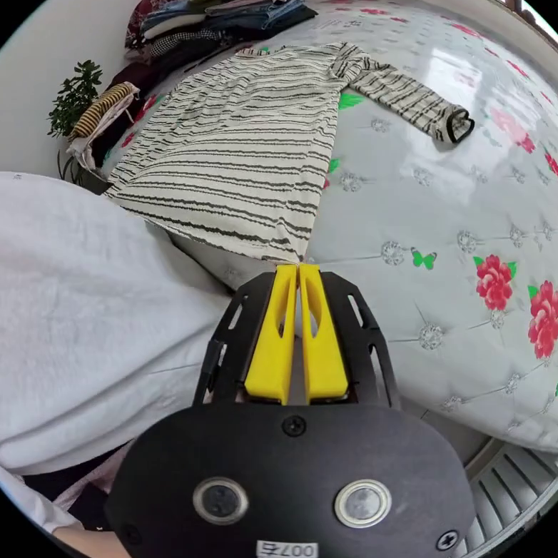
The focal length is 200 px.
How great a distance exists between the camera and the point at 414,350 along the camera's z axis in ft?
0.835

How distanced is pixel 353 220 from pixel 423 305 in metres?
0.176

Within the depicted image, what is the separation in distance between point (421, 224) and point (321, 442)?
34.9 cm

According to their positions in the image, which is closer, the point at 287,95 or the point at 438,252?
the point at 438,252

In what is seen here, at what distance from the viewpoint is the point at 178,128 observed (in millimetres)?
497

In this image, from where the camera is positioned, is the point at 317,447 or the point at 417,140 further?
the point at 417,140

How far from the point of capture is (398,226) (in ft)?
0.937

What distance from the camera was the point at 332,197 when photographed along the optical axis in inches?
12.77

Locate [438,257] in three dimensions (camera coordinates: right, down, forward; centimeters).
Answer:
(25.6, -3.1, 26.1)

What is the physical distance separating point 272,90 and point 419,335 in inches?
24.74

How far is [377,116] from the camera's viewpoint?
12.46 inches

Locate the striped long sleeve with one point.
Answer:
[242,135]

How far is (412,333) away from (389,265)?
0.110 meters

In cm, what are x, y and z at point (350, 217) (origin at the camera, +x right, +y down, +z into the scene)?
(11.9, -10.2, 31.1)

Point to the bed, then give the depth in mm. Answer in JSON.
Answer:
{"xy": [442, 221], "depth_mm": 263}

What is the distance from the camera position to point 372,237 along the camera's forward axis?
29.6cm

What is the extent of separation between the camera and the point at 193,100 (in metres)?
0.488

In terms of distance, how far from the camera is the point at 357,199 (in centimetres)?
31.1
